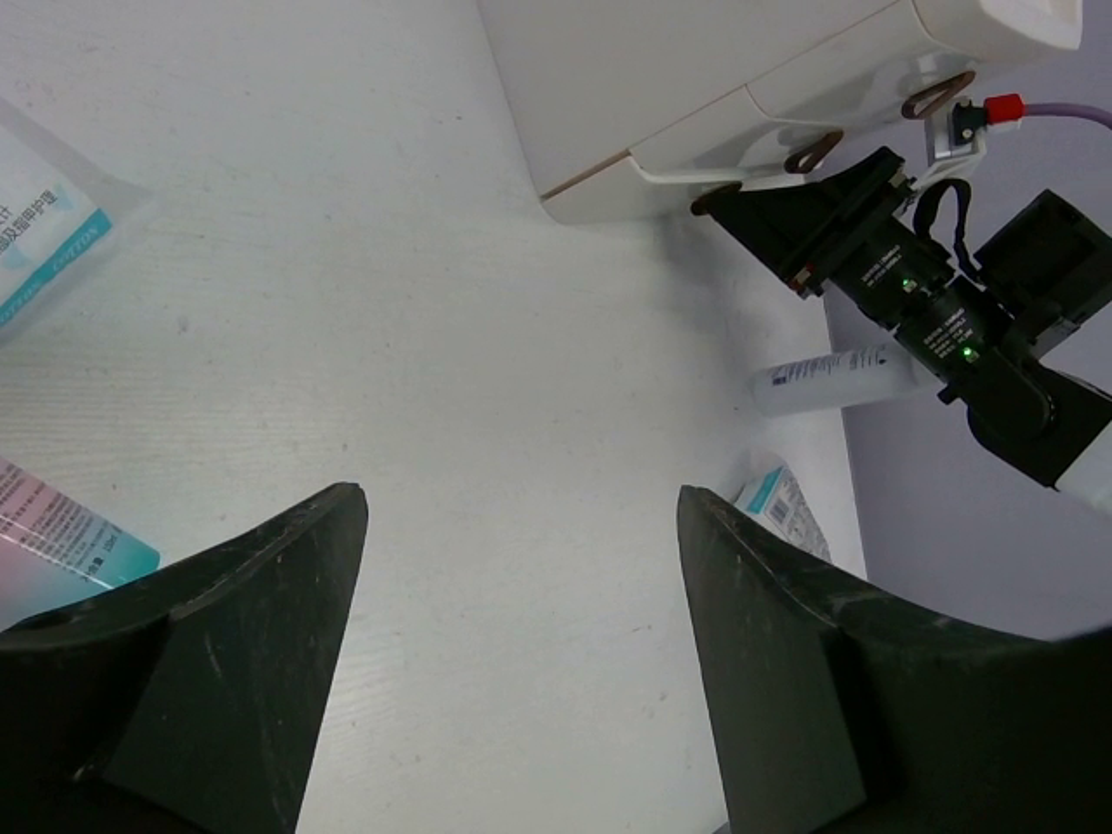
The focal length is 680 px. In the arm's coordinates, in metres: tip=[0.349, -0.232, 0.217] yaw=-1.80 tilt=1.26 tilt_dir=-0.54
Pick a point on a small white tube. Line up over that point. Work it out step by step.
Small white tube: at (881, 372)
Going straight down, the gripper lands at: (217, 544)
Gap right in the image ≈ 0.415 m
Gap up in the image ≈ 0.143 m
Image right, in the arm's axes = (cos(yaw), sin(yaw)) = (cos(-1.80), sin(-1.80)) = (-0.227, -0.974)
Image up, in the arm's axes = (-sin(yaw), cos(yaw)) = (0.974, -0.227)
Move = gap right × image right + gap up × image up = 0.415 × (-0.227, -0.974) + 0.143 × (0.974, -0.227) = (0.045, -0.437) m
New position = tip + move = (0.349, -0.232) + (0.045, -0.437) = (0.394, -0.669) m
Length of the move = √(0.045² + (-0.437)²) = 0.439 m
Lined up to begin with (within 0.02 m)? 0.439 ≥ 0.02, so no
